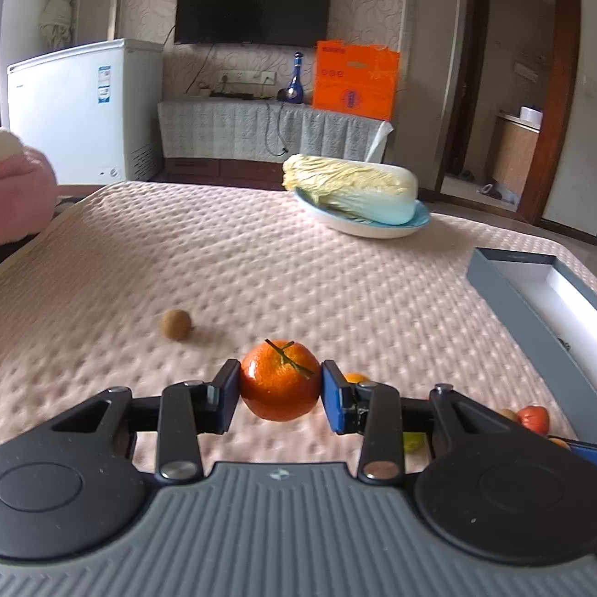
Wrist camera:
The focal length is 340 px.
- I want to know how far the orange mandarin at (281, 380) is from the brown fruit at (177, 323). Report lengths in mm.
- It's about 143 mm.
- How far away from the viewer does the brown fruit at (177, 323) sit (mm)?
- Roughly 254 mm.
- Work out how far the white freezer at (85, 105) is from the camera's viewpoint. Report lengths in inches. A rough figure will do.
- Roughly 54 in from the viewpoint.
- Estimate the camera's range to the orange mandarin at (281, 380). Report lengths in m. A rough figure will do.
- The camera is 0.13 m from the orange mandarin at (281, 380).
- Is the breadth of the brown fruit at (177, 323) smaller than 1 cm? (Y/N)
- N.
